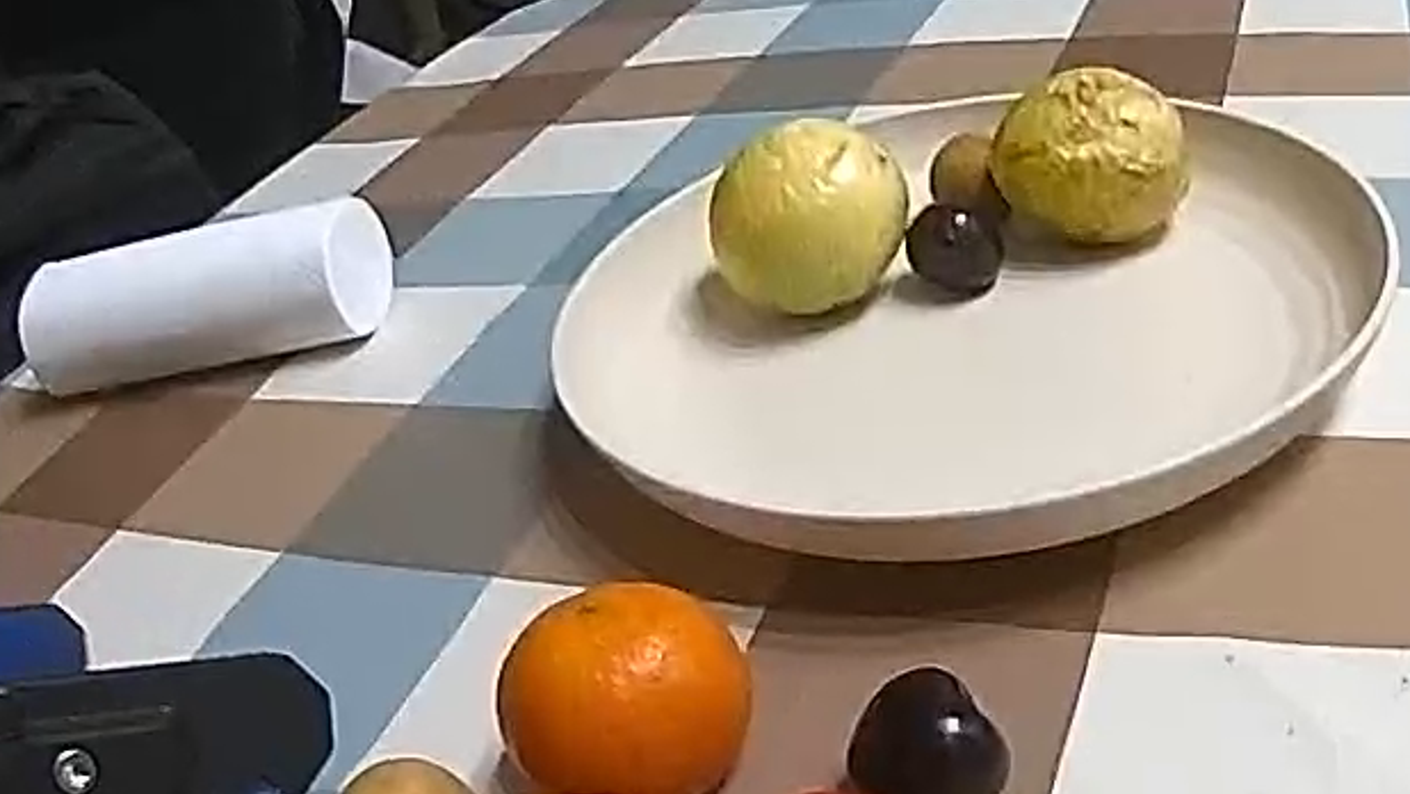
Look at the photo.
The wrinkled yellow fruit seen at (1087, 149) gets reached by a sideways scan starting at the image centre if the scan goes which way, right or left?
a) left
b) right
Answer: b)
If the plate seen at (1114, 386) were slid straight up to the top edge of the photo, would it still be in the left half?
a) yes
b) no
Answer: b)
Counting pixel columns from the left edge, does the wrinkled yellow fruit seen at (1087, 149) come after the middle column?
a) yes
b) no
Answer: a)
